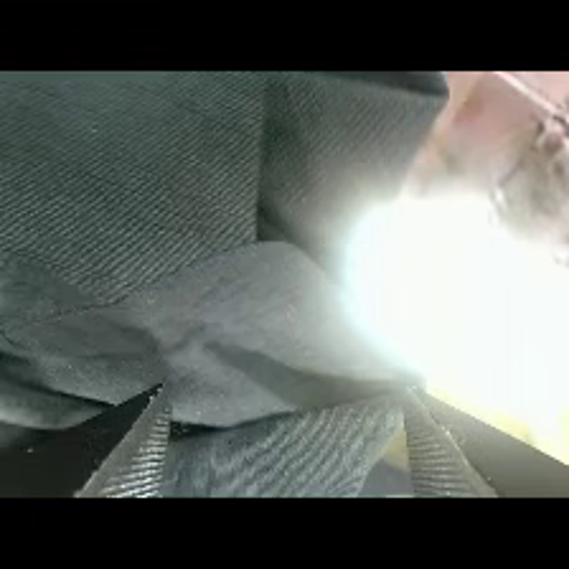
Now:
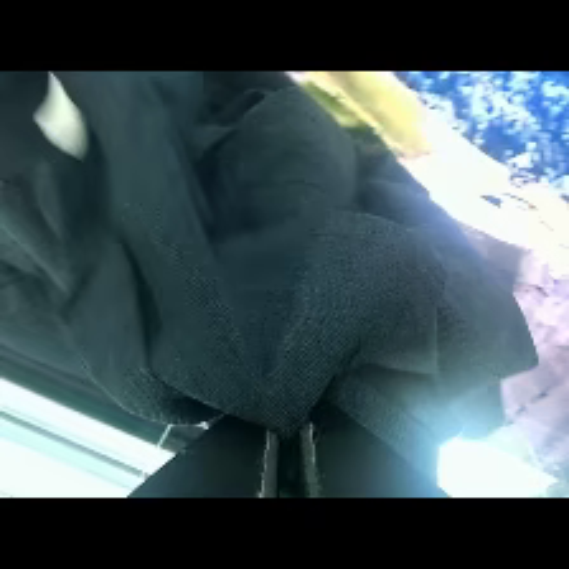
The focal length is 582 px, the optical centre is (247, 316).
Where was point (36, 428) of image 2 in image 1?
out of view
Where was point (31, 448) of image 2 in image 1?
out of view
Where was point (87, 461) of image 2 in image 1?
out of view
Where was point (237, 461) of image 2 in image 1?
on the gripper
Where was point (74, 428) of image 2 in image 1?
out of view
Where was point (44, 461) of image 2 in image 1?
out of view
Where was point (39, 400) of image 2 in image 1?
out of view
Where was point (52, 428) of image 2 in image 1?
out of view
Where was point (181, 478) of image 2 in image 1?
on the gripper
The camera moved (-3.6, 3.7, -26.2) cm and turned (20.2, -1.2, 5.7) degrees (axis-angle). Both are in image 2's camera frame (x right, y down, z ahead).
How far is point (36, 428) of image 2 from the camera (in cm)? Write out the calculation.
Match in image 1: out of view, so can't triangulate
Depth ≈ 48.3 cm
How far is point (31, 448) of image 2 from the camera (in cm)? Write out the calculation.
Match in image 1: out of view, so can't triangulate
Depth ≈ 48.3 cm
